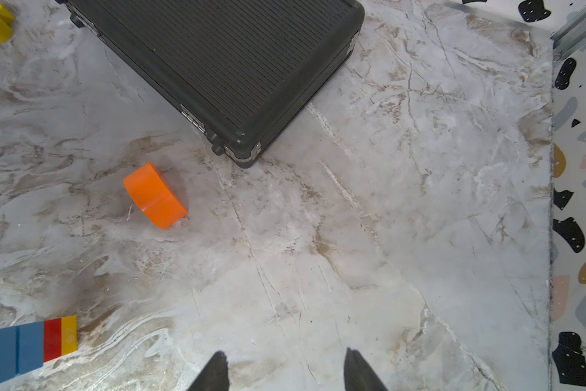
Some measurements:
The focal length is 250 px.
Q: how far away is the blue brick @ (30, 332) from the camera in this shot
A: 7.3 in
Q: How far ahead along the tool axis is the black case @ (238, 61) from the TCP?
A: 8.9 in
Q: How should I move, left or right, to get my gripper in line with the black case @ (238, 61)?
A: left
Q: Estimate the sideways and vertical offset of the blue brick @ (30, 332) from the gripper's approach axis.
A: left 7.6 in / down 2.5 in
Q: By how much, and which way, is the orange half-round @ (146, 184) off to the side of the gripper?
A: left 5.5 in
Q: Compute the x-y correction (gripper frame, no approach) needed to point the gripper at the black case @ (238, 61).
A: left 2.1 in / up 4.3 in
